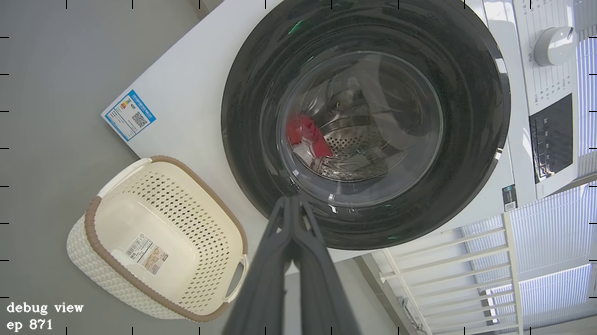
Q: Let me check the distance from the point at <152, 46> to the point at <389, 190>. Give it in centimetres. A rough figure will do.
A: ~77 centimeters.
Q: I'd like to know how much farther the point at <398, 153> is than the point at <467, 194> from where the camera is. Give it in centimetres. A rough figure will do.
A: ~6 centimeters.
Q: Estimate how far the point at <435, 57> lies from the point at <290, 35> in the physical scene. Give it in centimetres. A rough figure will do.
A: ~21 centimeters.
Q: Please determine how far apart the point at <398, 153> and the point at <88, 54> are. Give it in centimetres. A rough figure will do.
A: ~72 centimeters.
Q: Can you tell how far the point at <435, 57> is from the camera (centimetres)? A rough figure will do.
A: ~31 centimeters.
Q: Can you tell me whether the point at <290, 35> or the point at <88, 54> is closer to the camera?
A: The point at <290, 35>.
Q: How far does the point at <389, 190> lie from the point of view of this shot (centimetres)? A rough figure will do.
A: ~47 centimeters.
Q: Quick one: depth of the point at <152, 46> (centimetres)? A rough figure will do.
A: ~67 centimeters.
